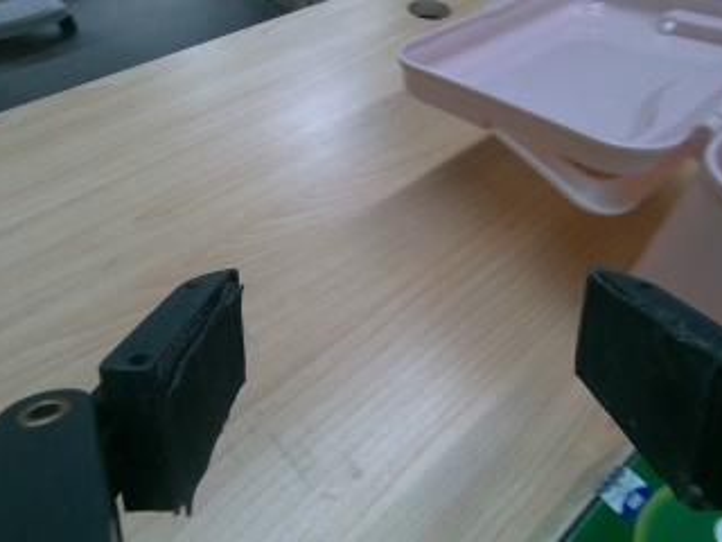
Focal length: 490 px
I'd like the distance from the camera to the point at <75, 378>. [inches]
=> 10.7
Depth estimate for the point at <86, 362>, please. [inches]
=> 11.1
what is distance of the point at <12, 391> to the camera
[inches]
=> 10.2
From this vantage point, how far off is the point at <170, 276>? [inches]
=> 13.3
